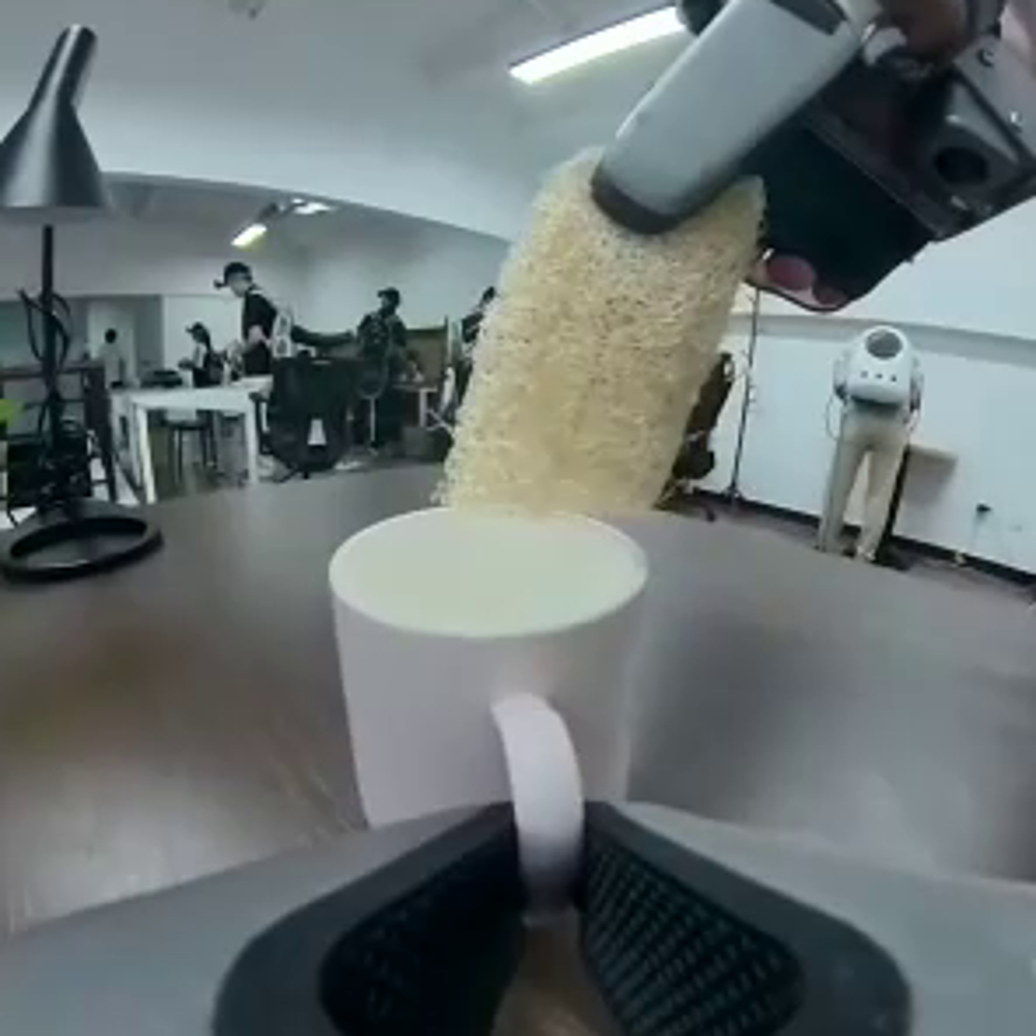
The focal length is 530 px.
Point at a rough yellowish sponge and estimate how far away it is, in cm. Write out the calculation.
Position in the image: (596, 344)
Endpoints: (499, 304), (698, 380)
Size in the image = √((698 - 499)² + (380 - 304)²) = 213 px
Real size ≈ 4.9 cm
Distance = focal length × real size / size in the image = 530 × 4.9 / 213 = 12.2 cm
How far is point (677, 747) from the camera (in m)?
0.208
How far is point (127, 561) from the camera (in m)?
0.358
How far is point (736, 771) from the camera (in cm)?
19.3
